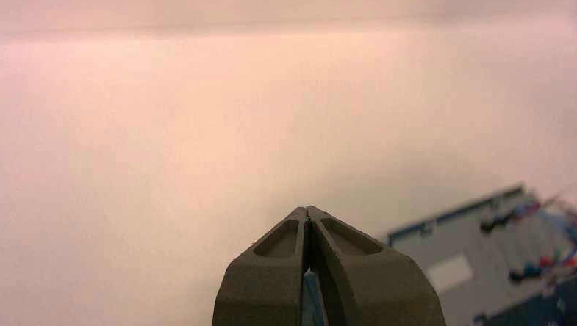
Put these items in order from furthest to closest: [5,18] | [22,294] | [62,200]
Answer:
[5,18] > [62,200] > [22,294]

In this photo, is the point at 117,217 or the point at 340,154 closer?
the point at 117,217

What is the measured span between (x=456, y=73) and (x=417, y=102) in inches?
4.42

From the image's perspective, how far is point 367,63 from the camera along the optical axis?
21.59 inches

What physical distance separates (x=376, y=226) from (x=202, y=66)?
35.5 cm

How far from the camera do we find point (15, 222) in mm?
370

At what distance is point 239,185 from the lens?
1.394 feet

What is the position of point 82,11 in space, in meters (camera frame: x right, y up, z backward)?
(-0.313, 0.231, -0.479)

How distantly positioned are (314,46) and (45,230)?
47.0cm

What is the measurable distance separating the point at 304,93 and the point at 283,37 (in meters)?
0.122

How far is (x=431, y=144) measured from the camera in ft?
1.620

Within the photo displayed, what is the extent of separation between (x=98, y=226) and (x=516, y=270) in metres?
0.474

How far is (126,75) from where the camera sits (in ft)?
1.560

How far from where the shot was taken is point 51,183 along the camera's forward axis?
0.394m

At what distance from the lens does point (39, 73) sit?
458 millimetres

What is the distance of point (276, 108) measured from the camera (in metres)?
0.485

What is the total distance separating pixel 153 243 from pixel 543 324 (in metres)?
0.425

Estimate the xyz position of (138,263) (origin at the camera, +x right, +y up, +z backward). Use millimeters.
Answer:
(-175, -118, -368)

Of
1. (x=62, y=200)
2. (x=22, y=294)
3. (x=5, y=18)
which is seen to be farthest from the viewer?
(x=5, y=18)

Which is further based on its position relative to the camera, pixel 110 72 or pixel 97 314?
pixel 110 72

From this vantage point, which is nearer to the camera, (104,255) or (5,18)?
(104,255)

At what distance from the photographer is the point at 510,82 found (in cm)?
57.5

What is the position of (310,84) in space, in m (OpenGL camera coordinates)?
(0.035, 0.127, -0.514)
